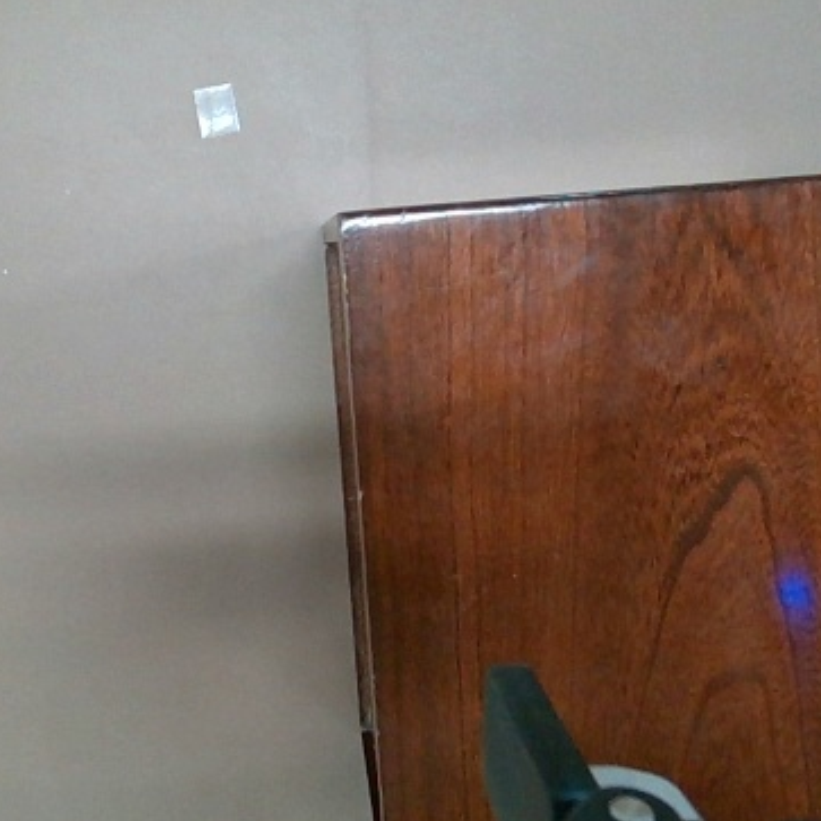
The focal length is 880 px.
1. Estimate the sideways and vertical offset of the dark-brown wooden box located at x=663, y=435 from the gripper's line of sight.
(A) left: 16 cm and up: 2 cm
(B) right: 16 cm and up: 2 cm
(B) right: 16 cm and up: 2 cm
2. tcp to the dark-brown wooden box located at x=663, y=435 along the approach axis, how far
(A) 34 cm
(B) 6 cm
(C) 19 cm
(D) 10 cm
(C) 19 cm
